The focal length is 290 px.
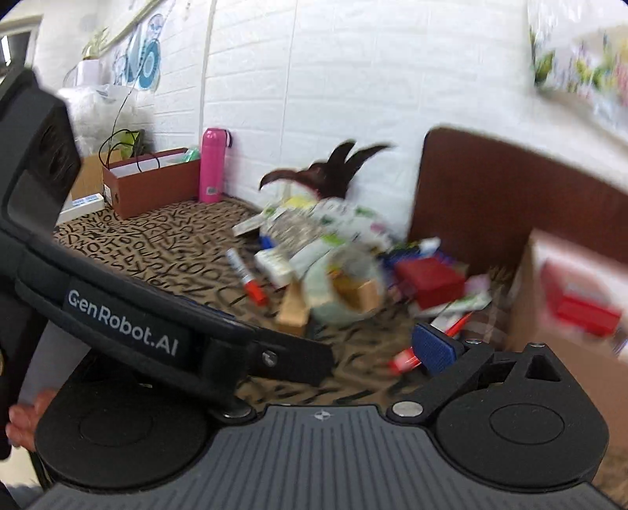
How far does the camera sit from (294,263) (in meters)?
0.37

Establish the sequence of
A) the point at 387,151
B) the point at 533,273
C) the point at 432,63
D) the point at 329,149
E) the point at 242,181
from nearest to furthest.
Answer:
1. the point at 533,273
2. the point at 432,63
3. the point at 387,151
4. the point at 329,149
5. the point at 242,181

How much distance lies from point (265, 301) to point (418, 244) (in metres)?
0.26

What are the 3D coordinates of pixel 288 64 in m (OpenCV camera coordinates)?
(-0.072, -0.422, 0.555)

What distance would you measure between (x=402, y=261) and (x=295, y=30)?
548 millimetres

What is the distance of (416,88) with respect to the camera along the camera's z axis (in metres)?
0.43

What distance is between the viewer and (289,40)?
0.53 meters

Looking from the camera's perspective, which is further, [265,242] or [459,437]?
[265,242]

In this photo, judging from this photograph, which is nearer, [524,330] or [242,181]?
[524,330]

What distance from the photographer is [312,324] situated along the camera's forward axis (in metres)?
0.35

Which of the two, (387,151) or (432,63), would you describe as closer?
(432,63)

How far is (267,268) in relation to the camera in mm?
395

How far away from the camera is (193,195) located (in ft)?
2.40

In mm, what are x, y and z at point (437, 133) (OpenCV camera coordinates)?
(192, -199, 429)

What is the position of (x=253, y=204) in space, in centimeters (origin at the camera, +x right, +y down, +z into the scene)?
(-17.5, -12.8, 74.5)

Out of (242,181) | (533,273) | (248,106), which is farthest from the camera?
(242,181)

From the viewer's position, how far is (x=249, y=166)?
0.71m

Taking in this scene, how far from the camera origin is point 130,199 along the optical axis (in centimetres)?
59.0

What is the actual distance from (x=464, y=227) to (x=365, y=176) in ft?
0.69

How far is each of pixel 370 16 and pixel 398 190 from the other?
355mm

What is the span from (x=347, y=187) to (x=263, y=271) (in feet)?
0.74

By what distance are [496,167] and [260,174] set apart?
0.53 m

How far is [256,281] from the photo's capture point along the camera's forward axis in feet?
1.37
